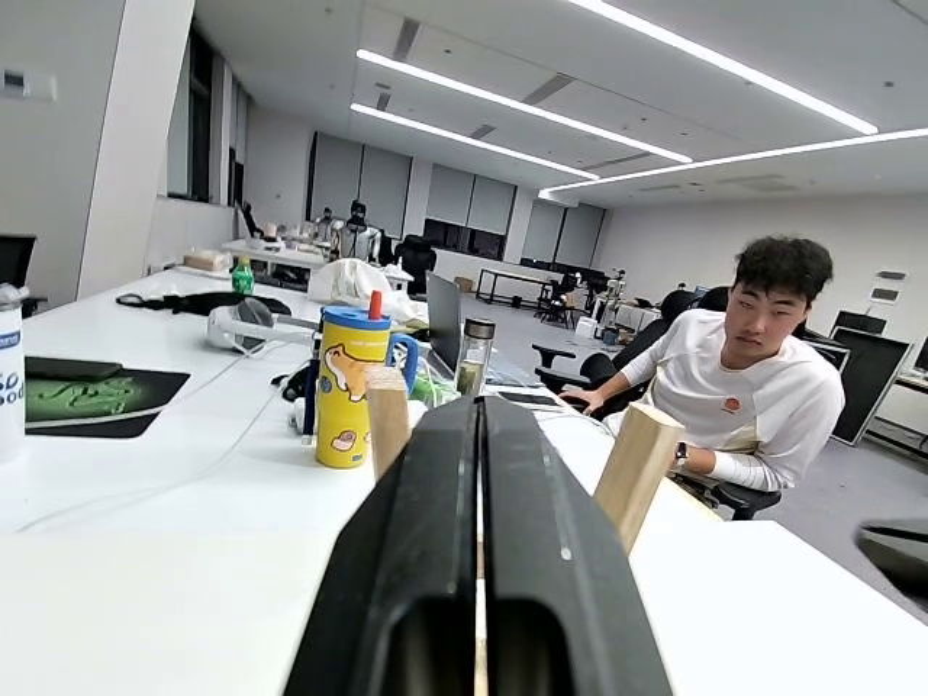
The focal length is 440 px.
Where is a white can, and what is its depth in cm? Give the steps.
Pixel: (10, 315)
Edges: (13, 305), (13, 460)
Span in the image = 460 - 305 = 155 px
Physical span ≈ 15.8 cm
Depth = focal length * physical span / span in the image = 440 * 15.8 / 155 = 44.9 cm
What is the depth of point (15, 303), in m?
0.432
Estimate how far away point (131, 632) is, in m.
0.299
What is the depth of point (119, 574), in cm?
34.0
